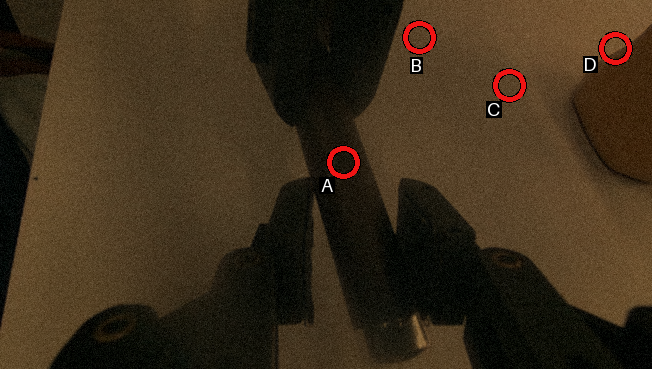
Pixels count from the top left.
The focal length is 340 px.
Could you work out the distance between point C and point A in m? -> 0.180
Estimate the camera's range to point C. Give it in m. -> 0.213
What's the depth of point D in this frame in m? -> 0.251
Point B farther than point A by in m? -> 0.130
